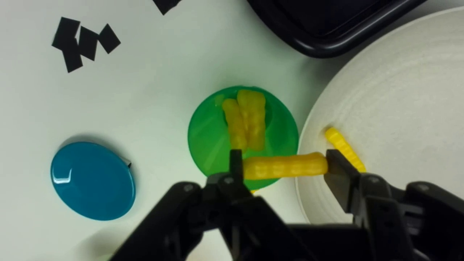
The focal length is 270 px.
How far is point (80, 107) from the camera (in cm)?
27.8
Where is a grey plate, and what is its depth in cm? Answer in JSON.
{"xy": [398, 109], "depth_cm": 24.2}
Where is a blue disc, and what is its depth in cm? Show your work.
Pixel: (92, 181)
Edge pixels: (54, 155), (131, 206)
Size in pixels = √((131 − 54)² + (206 − 155)²) = 92 px
True size ≈ 10.0 cm
Distance from the camera = focal length × true size ÷ size in pixels = 270 × 10.0 ÷ 92 = 29.3 cm
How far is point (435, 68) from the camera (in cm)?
22.7
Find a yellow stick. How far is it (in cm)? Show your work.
Pixel: (290, 167)
Edge pixels: (284, 156), (286, 177)
Size in pixels = √((286 − 284)² + (177 − 156)²) = 21 px
True size ≈ 1.2 cm
Distance from the camera = focal length × true size ÷ size in pixels = 270 × 1.2 ÷ 21 = 15.4 cm
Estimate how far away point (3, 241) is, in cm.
35.4
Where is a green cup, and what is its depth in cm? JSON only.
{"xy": [207, 145], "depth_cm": 21.9}
